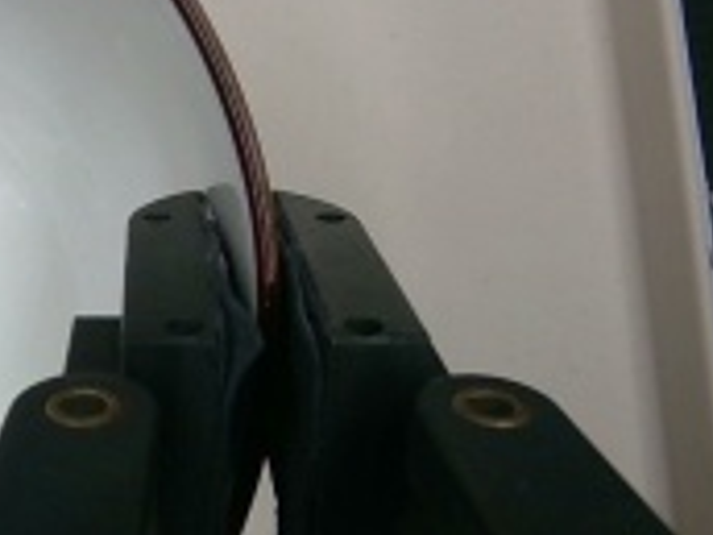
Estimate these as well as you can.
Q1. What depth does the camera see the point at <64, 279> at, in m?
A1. 0.135 metres

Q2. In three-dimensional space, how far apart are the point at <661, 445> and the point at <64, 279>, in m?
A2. 0.111 metres

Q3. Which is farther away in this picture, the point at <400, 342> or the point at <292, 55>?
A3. the point at <292, 55>

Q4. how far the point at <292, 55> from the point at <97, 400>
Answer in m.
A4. 0.103 metres

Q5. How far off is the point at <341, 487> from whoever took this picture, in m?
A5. 0.084 metres

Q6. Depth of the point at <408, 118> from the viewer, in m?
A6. 0.168 metres

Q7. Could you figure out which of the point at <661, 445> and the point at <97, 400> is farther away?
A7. the point at <661, 445>

